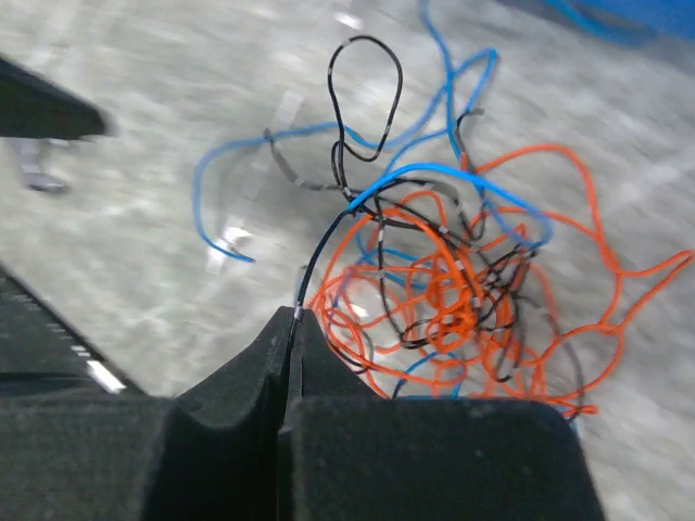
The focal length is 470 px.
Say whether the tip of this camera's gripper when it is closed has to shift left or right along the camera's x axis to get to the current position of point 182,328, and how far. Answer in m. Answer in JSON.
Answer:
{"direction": "left", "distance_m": 0.085}

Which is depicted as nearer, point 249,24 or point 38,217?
point 249,24

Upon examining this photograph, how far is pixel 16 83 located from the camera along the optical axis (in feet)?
0.424

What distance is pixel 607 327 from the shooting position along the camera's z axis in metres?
0.208

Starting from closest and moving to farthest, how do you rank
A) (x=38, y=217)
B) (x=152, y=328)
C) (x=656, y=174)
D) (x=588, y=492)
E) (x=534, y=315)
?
(x=588, y=492) < (x=656, y=174) < (x=534, y=315) < (x=152, y=328) < (x=38, y=217)

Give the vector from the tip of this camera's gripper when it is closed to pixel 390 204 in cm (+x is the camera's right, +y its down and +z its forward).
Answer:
(3.7, -4.5, 8.3)

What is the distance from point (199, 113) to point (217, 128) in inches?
0.60

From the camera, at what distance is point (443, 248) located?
0.219 m

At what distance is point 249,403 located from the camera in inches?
2.92

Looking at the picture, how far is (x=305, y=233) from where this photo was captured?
0.818ft

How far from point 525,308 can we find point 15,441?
0.214 m

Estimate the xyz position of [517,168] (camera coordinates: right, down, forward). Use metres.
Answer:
(0.074, -0.040, 0.211)

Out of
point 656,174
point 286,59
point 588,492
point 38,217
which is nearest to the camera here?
point 588,492

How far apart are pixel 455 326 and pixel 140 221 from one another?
0.647 ft

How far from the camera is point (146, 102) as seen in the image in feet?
0.893

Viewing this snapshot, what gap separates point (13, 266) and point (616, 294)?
1.260 ft

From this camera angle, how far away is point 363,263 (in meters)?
0.241

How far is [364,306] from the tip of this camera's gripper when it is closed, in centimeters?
9.8

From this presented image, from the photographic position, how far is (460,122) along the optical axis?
216 millimetres

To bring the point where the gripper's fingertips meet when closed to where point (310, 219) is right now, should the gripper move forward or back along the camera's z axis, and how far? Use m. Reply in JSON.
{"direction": "forward", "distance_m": 0.099}

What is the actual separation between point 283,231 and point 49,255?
18.9 cm

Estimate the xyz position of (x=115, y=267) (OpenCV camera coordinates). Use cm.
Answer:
(-15.2, 0.5, 29.7)

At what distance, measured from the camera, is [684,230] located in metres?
0.195

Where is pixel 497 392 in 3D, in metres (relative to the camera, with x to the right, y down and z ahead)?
(0.070, 0.062, 0.226)

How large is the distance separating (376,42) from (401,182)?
6.7cm

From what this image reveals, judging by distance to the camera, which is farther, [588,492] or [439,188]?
[439,188]

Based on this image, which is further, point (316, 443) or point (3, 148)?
point (3, 148)
